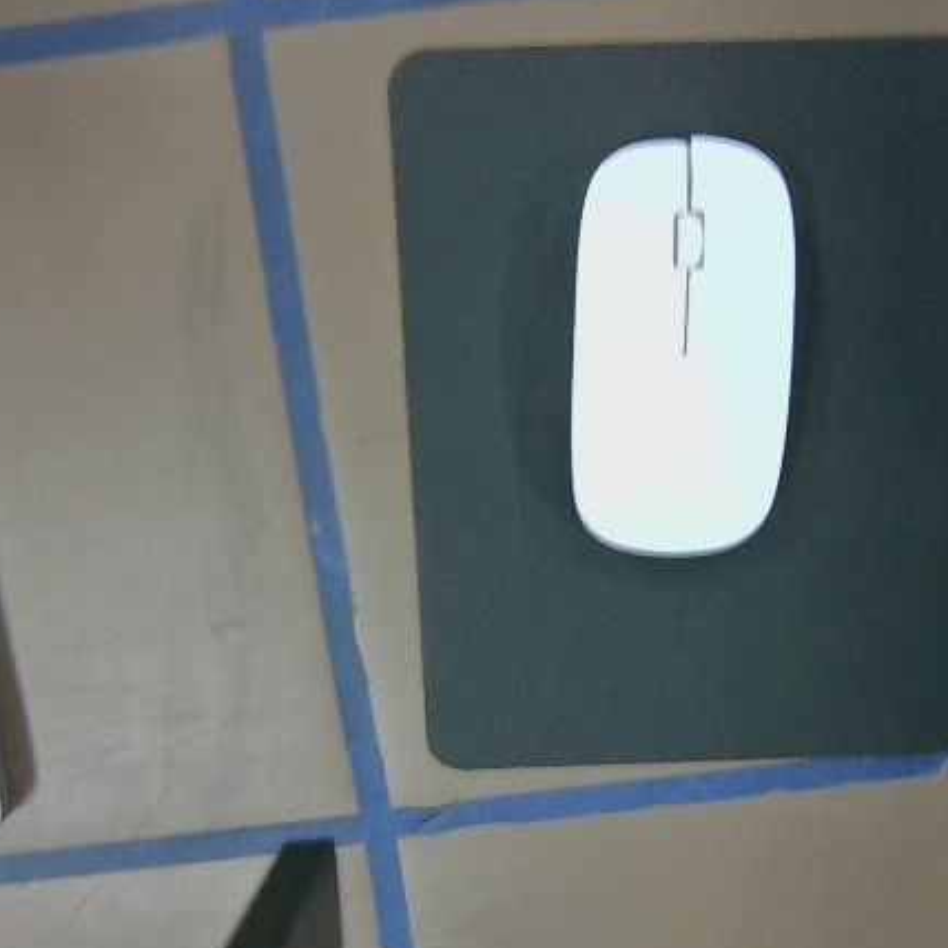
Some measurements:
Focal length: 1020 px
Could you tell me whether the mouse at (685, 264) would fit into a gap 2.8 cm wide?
Nope.

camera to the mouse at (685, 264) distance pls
27.3 cm.

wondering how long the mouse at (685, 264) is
11.6 cm.

